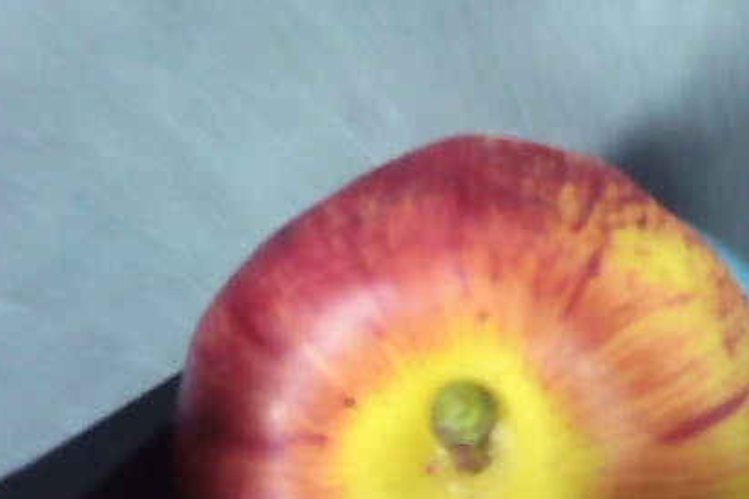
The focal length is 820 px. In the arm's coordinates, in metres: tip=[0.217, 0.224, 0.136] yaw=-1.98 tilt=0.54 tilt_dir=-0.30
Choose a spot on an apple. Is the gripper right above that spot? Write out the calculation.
Apple: pixel (480, 385)
Spot straight below the gripper: (494, 365)
Error right in the picture ≈ 0.001 m
Error up in the picture ≈ 0.000 m
Picture right, in the arm's axes = (cos(yaw), sin(yaw)) = (cos(-1.98), sin(-1.98)) = (-0.398, -0.917)
Picture up, in the arm's axes = (-sin(yaw), cos(yaw)) = (0.917, -0.398)
Move = error right × picture right + error up × picture up = 0.001 × (-0.398, -0.917) + 0.000 × (0.917, -0.398) = (0.000, -0.001) m
Target = tip + move = (0.217, 0.224) + (0.000, -0.001) = (0.217, 0.223) m
Length of the move = √(0.000² + (-0.001)²) = 0.001 m
Lined up (within 0.02 m)? 0.001 < 0.02, so yes
